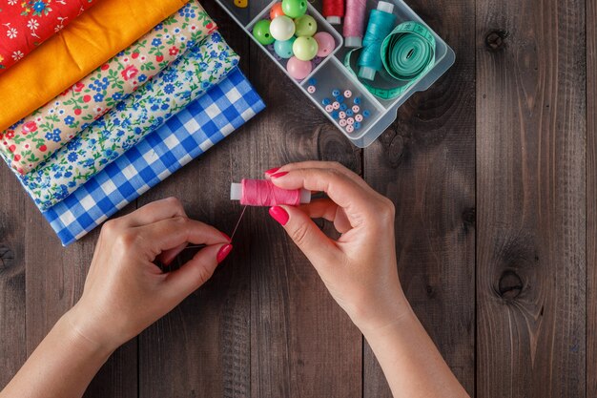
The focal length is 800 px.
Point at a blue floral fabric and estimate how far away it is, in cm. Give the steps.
Location: (130, 120)
Opposite edges: (32, 197), (229, 48)
Span in pixels = √((229 - 32)² + (197 - 48)²) = 247 px
Physical span ≈ 21.2 cm
Depth = focal length · physical span / span in pixels = 800 · 21.2 / 247 = 68.7 cm
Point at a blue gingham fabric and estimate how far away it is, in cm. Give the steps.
Location: (157, 157)
Opposite edges: (54, 230), (253, 89)
Span in pixels = √((253 - 54)² + (230 - 89)²) = 244 px
Physical span ≈ 21.4 cm
Depth = focal length · physical span / span in pixels = 800 · 21.4 / 244 = 70.2 cm
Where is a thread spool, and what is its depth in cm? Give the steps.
Location: (266, 194)
Opposite edges: (230, 190), (310, 198)
Span in pixels = √((310 - 230)² + (198 - 190)²) = 80 px
Physical span ≈ 6.6 cm
Depth = focal length · physical span / span in pixels = 800 · 6.6 / 80 = 66.0 cm
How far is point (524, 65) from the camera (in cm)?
72.3
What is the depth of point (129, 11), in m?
0.660
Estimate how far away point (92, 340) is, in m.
0.653
